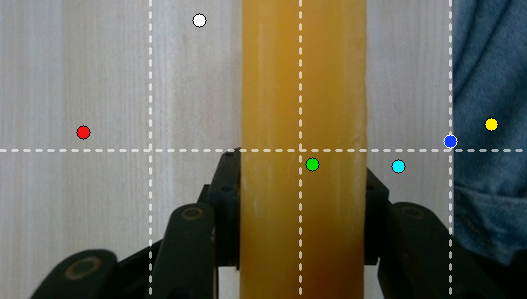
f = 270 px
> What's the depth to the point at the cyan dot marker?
Roughly 137 millimetres
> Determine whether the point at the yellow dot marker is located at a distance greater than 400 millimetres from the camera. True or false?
False
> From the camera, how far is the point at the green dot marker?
Roughly 65 millimetres
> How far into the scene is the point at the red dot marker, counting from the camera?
Roughly 131 millimetres
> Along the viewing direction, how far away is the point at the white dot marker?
Roughly 133 millimetres
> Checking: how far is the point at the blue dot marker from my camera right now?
Roughly 138 millimetres
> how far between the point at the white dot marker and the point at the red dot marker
Roughly 79 millimetres
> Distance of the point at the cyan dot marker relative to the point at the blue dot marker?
Roughly 31 millimetres
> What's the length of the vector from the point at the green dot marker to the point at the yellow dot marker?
Roughly 201 millimetres
